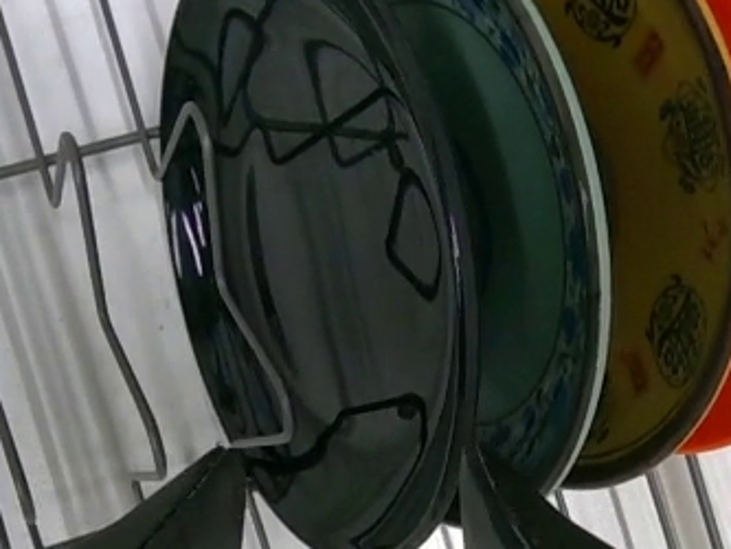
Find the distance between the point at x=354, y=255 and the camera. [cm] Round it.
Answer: 18 centimetres
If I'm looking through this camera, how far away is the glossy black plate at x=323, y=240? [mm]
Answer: 189 millimetres
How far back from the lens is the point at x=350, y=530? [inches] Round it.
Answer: 8 inches
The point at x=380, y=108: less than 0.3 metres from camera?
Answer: yes
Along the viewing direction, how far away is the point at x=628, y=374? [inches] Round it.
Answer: 8 inches
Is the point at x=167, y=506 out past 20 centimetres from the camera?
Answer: no
